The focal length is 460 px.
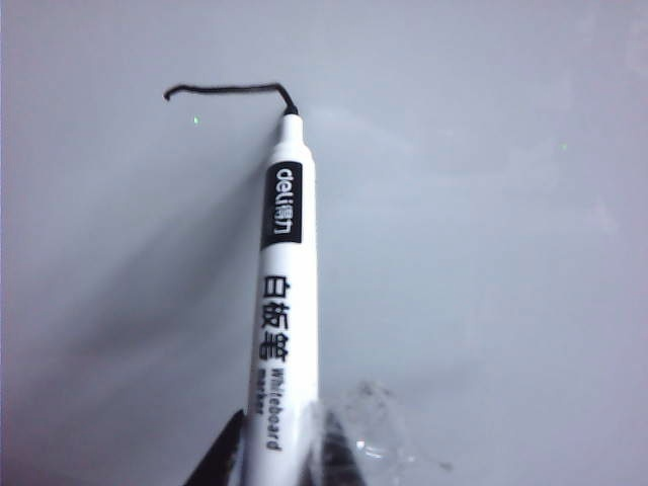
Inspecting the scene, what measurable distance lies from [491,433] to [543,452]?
0.022m

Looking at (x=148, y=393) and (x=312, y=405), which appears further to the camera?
(x=148, y=393)

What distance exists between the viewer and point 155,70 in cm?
15.9

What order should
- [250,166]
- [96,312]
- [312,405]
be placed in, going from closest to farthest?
[312,405] < [250,166] < [96,312]

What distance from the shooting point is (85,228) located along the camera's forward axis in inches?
7.84

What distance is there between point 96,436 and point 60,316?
97 mm

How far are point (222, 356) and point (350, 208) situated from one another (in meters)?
0.104

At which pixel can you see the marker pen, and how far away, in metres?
(284, 304), 0.102 metres

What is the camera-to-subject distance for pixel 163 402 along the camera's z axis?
24.9 cm

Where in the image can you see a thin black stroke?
[223, 89]

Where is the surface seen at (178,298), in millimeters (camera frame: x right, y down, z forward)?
(-68, 26, 209)

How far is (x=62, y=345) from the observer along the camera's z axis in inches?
9.68

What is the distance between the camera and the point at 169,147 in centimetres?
17.1

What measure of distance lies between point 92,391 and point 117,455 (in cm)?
5.6

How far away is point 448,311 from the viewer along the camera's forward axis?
174mm

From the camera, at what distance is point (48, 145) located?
0.601 ft

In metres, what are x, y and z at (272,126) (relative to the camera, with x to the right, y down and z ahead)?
(-0.019, -0.040, 0.158)

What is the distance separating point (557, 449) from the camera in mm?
195

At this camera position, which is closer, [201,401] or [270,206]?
[270,206]
